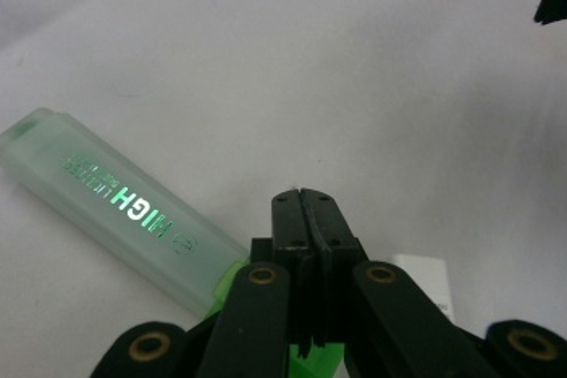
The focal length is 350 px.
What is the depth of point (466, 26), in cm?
20.3
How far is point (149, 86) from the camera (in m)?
0.137
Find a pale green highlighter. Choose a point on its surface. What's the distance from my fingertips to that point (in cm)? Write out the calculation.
Where the fingertips would meet: pixel (301, 217), depth: about 11.4 cm
Pale green highlighter: pixel (136, 218), depth: about 10.1 cm
Ahead = object depth - fingertip depth = 10.1 - 11.4 = -1.3 cm
Right of the fingertips: about -4.8 cm
Down from the fingertips: about 0.0 cm
Total distance = sqrt(ahead^2 + right^2 + down^2) = sqrt((-1.3)^2 + (-4.8)^2 + 0.0^2) = 5.0 cm
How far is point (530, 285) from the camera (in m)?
0.141
